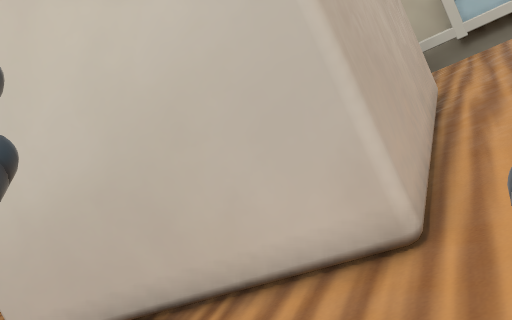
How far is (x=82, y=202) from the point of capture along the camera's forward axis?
1.680ft

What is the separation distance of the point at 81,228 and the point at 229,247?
178mm

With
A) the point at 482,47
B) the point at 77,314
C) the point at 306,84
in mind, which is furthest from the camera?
the point at 482,47

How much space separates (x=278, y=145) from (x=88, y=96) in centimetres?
19.7

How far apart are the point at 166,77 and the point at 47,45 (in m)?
0.133

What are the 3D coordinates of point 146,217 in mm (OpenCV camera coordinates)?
(-111, 58, 486)

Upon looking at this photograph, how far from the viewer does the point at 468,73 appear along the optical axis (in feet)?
3.545

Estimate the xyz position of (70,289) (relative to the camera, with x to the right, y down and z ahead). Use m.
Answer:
(-0.218, 0.152, 0.561)

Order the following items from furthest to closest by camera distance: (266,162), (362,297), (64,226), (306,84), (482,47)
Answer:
(482,47) → (64,226) → (266,162) → (306,84) → (362,297)

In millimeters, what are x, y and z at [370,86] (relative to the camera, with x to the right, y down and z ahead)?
(100, -64, 418)

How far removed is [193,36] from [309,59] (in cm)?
10.3

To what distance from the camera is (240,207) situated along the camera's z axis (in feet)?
1.451

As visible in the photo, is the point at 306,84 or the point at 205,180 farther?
the point at 205,180

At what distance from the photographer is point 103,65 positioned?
44.9cm

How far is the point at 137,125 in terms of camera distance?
456 millimetres

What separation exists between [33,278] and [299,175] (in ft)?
1.224

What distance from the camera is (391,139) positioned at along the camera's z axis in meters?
0.416

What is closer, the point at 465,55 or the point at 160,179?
the point at 160,179

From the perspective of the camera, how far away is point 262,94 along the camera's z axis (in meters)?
0.401

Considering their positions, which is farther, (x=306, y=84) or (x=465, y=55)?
(x=465, y=55)

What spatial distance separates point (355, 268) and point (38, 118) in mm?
351

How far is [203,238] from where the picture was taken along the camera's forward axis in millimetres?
469

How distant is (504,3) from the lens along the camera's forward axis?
5.398ft
